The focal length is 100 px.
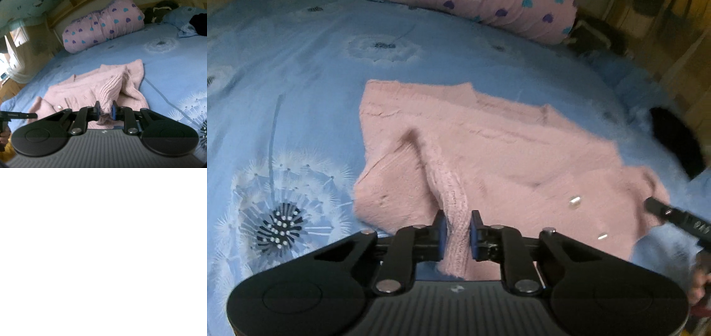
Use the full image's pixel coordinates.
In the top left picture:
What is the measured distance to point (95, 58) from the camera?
0.558 meters

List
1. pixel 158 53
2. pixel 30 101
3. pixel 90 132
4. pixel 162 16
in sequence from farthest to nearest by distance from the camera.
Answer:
1. pixel 162 16
2. pixel 30 101
3. pixel 158 53
4. pixel 90 132

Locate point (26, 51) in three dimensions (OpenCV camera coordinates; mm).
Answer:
(-1058, -385, 926)

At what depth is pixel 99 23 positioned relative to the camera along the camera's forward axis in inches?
29.39

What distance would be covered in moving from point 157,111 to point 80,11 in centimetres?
156.0

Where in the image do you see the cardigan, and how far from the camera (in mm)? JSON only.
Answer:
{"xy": [84, 88], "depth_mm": 289}

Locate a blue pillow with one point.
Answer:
(181, 16)

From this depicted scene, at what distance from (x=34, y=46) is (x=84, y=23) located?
2.838ft

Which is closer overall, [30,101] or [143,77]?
[143,77]

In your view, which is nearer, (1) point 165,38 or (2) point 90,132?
(2) point 90,132

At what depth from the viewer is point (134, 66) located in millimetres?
269

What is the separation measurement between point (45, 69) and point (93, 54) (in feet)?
2.717

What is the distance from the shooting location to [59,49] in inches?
61.65

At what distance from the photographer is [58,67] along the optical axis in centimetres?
86.3

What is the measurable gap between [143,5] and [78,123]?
4.789ft

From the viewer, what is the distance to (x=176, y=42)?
29.7 cm

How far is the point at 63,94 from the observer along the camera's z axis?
0.317 meters

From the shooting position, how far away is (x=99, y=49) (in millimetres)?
725

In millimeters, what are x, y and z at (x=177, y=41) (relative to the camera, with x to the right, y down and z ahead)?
(308, -162, 296)
